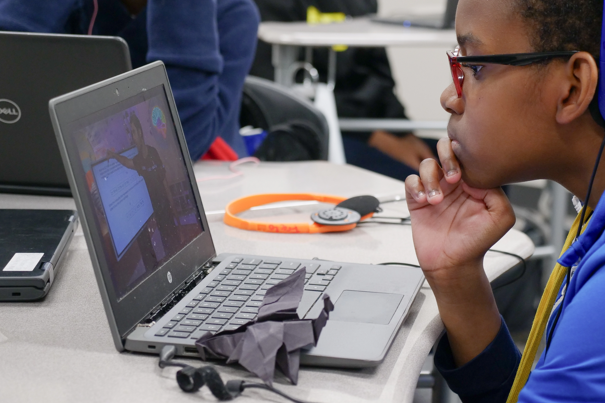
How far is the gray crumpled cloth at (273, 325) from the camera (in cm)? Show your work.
Edges: (196, 346), (305, 269)
Actual span: about 12.3 cm
Span in the image = sqrt((305 - 196)^2 + (346 - 269)^2) = 133 px
Focal length: about 760 px
Distance from the camera = focal length * actual span / span in the image = 760 * 12.3 / 133 = 70.3 cm
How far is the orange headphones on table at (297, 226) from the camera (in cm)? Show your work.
Edges: (226, 223), (355, 223)
Actual span: about 19.5 cm
Span in the image = 355 - 226 = 129 px
Distance from the camera = focal length * actual span / span in the image = 760 * 19.5 / 129 = 114.9 cm
